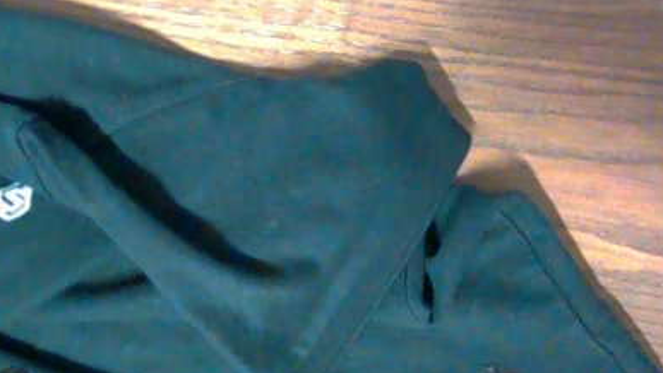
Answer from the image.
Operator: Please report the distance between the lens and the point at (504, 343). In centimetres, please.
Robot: 25.0 centimetres
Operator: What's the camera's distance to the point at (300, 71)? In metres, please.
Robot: 0.264 metres
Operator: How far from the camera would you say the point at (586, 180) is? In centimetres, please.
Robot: 25.2 centimetres
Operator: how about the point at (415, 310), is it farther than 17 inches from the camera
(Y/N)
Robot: N
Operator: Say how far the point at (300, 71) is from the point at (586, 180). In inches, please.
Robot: 5.2 inches
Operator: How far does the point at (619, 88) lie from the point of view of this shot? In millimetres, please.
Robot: 253 millimetres
